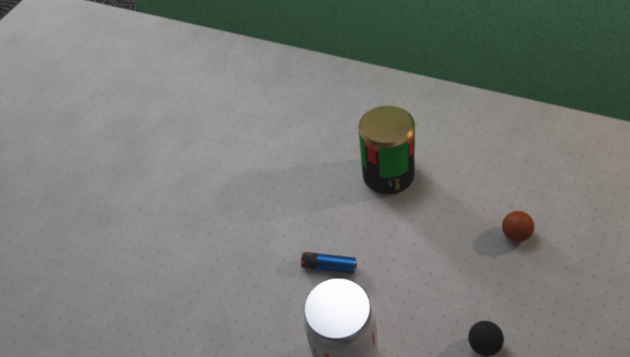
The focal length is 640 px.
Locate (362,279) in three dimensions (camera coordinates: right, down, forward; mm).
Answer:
(61, 130, 827)

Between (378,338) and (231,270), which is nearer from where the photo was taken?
(378,338)

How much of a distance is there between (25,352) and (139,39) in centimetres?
60.6

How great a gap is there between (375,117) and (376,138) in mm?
37

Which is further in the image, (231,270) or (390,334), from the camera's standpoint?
(231,270)

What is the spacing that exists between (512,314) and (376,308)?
0.163m

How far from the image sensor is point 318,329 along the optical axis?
0.647 metres

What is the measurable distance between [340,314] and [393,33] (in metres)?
0.832

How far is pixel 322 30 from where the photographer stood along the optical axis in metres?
1.430

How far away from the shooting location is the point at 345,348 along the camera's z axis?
0.651 m

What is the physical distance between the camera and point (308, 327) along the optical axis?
652 millimetres

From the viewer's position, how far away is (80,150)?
102.9 cm

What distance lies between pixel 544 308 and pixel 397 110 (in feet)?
1.011

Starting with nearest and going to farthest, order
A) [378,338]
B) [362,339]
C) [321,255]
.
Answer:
[362,339], [378,338], [321,255]

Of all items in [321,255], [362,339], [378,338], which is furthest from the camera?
[321,255]

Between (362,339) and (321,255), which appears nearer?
(362,339)

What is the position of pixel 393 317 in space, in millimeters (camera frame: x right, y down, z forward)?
(97, 171, 790)

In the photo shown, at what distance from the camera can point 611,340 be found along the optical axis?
74.2cm

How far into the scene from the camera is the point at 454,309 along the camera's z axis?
788 mm

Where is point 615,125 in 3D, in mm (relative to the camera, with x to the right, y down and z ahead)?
(437, -76, 934)

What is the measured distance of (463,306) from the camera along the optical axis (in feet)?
2.587

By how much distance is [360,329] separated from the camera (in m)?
0.642

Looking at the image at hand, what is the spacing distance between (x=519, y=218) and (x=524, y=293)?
93 mm
